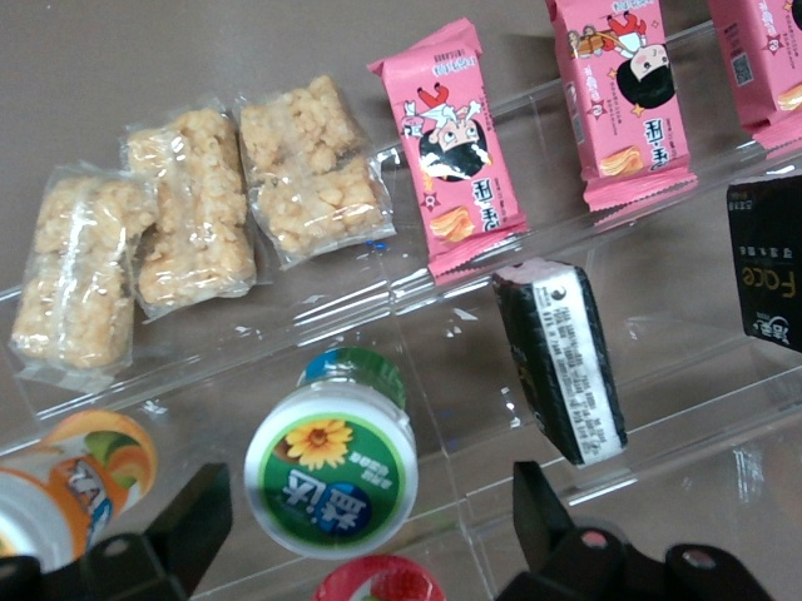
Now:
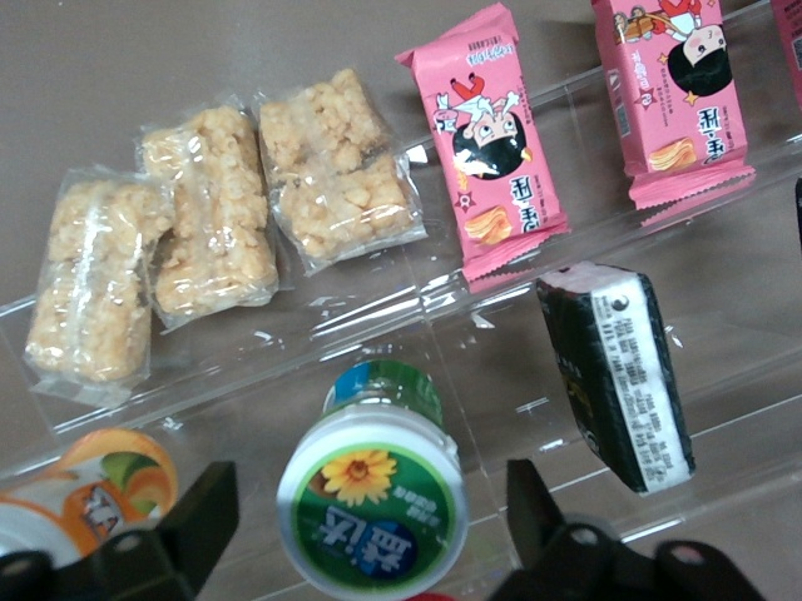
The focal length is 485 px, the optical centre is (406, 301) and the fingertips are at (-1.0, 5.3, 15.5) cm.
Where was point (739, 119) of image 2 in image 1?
[682, 130]
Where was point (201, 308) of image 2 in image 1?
[182, 299]
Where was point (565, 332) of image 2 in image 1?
[514, 320]
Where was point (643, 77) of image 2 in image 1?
[594, 89]
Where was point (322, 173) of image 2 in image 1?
[298, 173]
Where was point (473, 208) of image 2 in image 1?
[437, 208]
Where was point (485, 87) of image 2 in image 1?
[449, 95]
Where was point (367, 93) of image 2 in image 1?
[343, 99]
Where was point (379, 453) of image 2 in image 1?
[337, 422]
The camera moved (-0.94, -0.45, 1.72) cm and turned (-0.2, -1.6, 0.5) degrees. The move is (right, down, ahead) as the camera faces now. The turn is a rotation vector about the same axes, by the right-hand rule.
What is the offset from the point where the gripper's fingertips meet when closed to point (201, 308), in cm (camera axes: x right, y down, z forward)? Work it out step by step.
Same point in image 1: (182, 299)
Lens distortion: small
Corrected for the turn = (182, 299) rotated by (0.2, 1.6, -0.5) degrees = (198, 299)
Parallax in y = 299 - 308 = -9 px, too small to triangulate
Depth by eye ≈ 24.7 cm
Right of the camera = (x - centre x) · depth / focal length = (201 - 406) · 24.7 / 485 = -10.4 cm
Down from the camera = (y - centre y) · depth / focal length = (308 - 301) · 24.7 / 485 = 0.4 cm
From the fingertips = (right, down, depth) - fingertips = (-10.4, 0.4, 24.7) - (-1.0, 5.3, 15.5) = (-9.4, -4.9, 9.2) cm
Is that point where the fingertips would close? no
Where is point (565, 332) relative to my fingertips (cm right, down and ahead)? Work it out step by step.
Same point in image 1: (514, 320)
Lens distortion: small
Corrected for the turn = (514, 320) rotated by (0.2, 1.6, -0.5) degrees = (528, 317)
Parallax in x = 528 - 565 = -37 px
Pixels from centre = 528 - 406 = 122 px
Depth = (focal length · move right - pixels from centre · move ahead) / parallax = (485 · (-0.94) - 122 · 1.72) / (-37) = (-455.9 - 209.84) / (-37) = -665.74 / (-37) = 18.0 cm
Right of the camera = (x - centre x) · depth / focal length = (565 - 406) · 18.0 / 485 = 5.9 cm
Down from the camera = (y - centre y) · depth / focal length = (332 - 301) · 18.0 / 485 = 1.2 cm
From the fingertips = (right, down, depth) - fingertips = (5.9, 1.2, 18.0) - (-1.0, 5.3, 15.5) = (6.9, -4.1, 2.5) cm
Is that point where the fingertips would close? no
